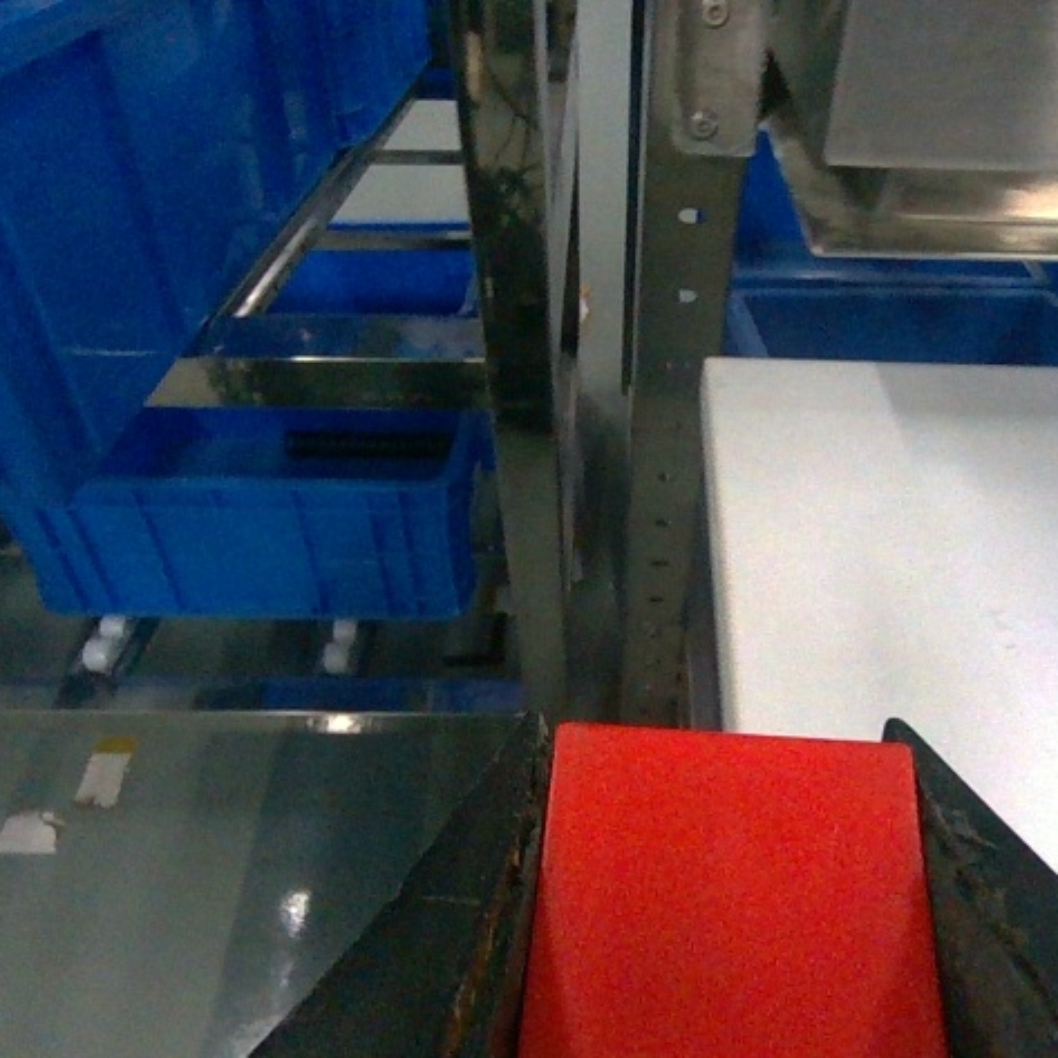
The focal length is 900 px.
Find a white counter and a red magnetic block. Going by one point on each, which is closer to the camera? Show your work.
White counter: at (1014, 567), depth ≈ 35.7 cm
Red magnetic block: at (728, 891), depth ≈ 7.6 cm
Depths: 7.6 < 35.7
Closer: red magnetic block
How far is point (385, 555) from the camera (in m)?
0.83
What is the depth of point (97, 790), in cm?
103.2
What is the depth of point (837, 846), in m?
0.08
